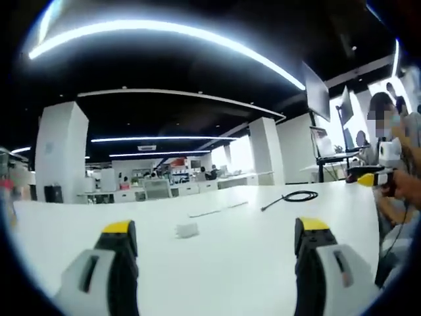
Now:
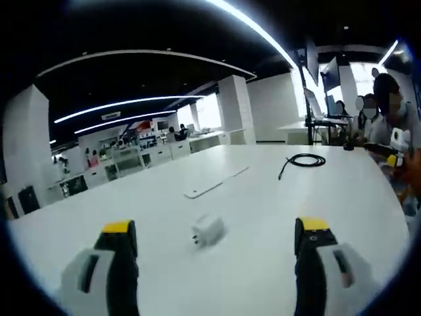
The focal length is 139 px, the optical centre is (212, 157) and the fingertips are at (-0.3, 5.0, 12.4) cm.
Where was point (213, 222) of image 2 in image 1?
[190, 223]
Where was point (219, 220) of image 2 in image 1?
[195, 224]
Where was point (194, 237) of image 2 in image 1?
[177, 231]
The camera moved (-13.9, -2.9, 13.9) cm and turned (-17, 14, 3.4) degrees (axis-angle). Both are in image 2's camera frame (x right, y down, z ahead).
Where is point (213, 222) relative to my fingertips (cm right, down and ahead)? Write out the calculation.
Match in image 1: (190, 223)
Lens distortion: small
Corrected for the turn = (190, 223) rotated by (17, -14, -3.4) degrees = (159, 182)
Disparity in x = 159 - 213 = -54 px
Pixels from centre = 159 - 212 = -53 px
Depth = (focal length · move right - pixels from centre · move ahead) / disparity = (139 · (-13.9) - (-53) · 13.9) / (-54) = (-1932.1 - (-736.7)) / (-54) = -1195.4 / (-54) = 22.1 cm
Right of the camera ≈ 0.1 cm
Down from the camera ≈ 11.2 cm
Offset = (right, down, depth) - fingertips = (0.1, 11.2, 22.1) - (-0.3, 5.0, 12.4) = (0.4, 6.2, 9.7) cm
Is that point where the fingertips would close? no
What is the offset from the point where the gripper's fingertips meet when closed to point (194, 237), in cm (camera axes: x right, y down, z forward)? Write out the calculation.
Match in image 1: (177, 231)
Lens distortion: significant, but it mostly cancels in the depth
Corrected for the turn = (177, 231) rotated by (17, -14, -3.4) degrees = (147, 191)
Disparity in x = 147 - 194 = -47 px
Pixels from centre = 147 - 212 = -65 px
Depth = (focal length · move right - pixels from centre · move ahead) / disparity = (139 · (-13.9) - (-65) · 13.9) / (-47) = (-1932.1 - (-903.5)) / (-47) = -1028.6 / (-47) = 21.9 cm
Right of the camera ≈ -3.3 cm
Down from the camera ≈ 14.4 cm
Offset = (right, down, depth) - fingertips = (-3.3, 14.4, 21.9) - (-0.3, 5.0, 12.4) = (-3.0, 9.4, 9.5) cm
Is that point where the fingertips would close? no
